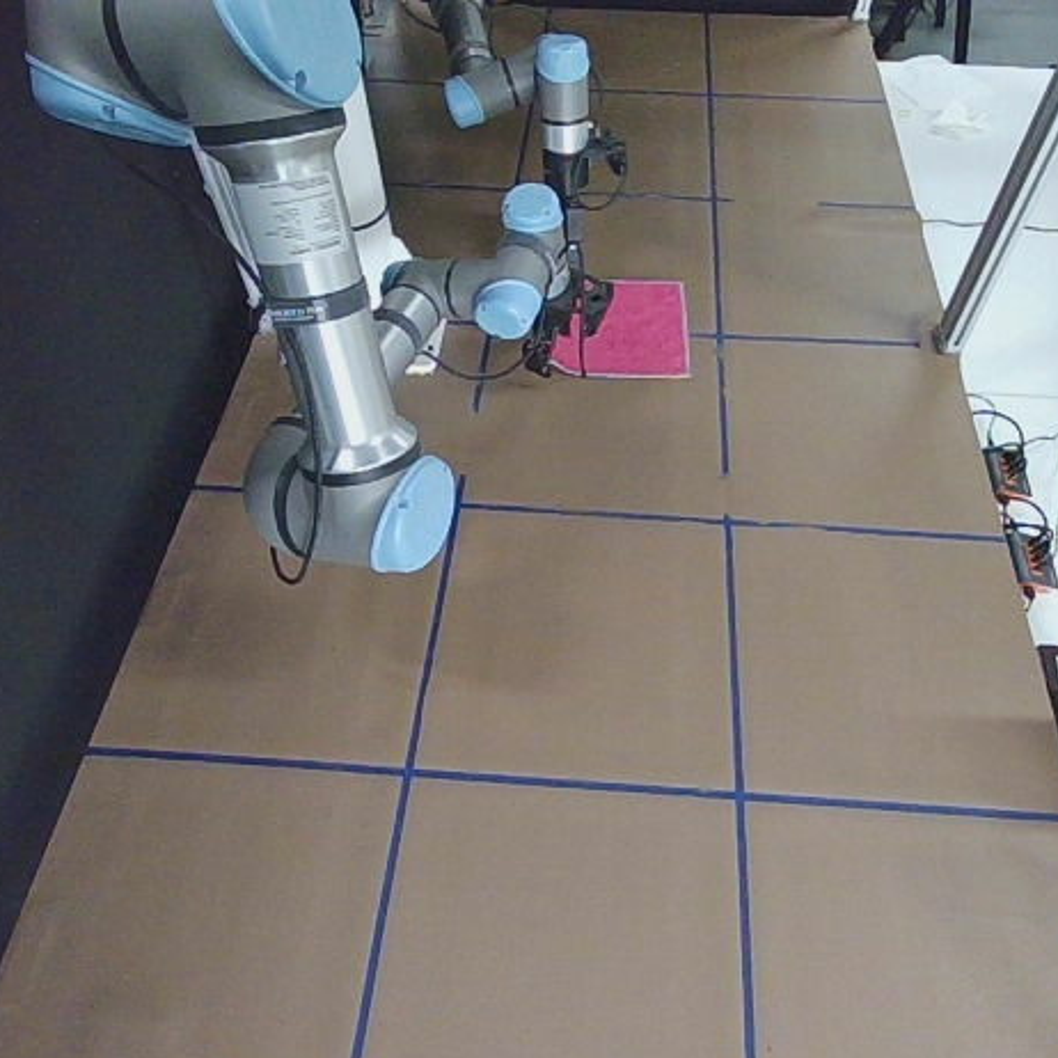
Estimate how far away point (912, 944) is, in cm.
91.4
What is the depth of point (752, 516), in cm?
125.0
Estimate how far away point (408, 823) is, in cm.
99.1
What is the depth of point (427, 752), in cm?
104.1
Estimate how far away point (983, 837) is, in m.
0.981
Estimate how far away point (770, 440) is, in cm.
133.5
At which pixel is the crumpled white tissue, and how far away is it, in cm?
(958, 127), 203.8 cm
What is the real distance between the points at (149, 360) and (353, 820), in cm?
76.9
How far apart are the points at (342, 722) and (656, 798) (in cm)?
39.9
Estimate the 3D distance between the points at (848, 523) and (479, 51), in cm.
96.0
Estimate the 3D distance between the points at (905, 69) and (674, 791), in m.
2.054
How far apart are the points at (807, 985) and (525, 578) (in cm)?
59.6
